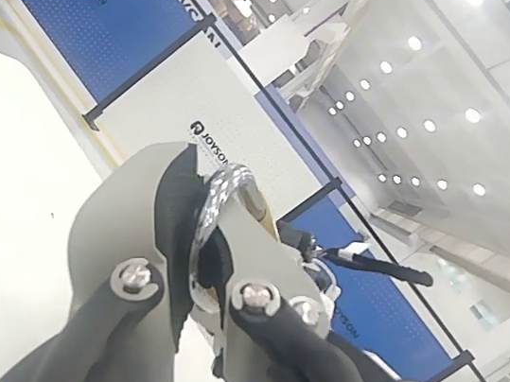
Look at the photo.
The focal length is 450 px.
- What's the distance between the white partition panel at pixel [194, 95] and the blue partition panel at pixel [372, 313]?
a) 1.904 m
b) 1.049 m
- a)
